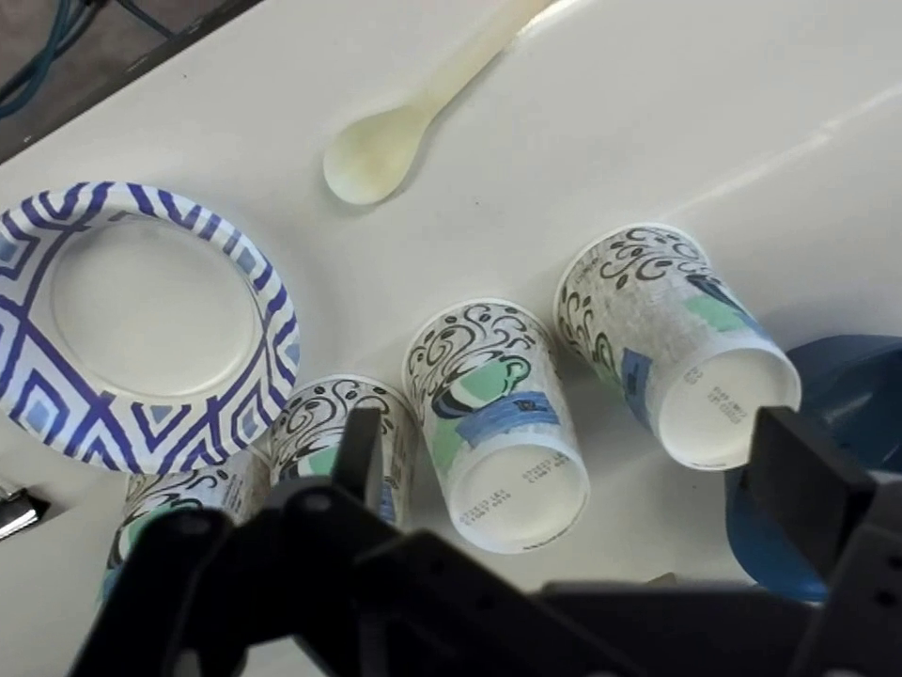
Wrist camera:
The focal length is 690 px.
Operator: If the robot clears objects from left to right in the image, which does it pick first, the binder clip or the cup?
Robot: The binder clip.
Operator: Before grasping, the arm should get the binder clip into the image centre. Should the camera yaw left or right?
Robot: Left.
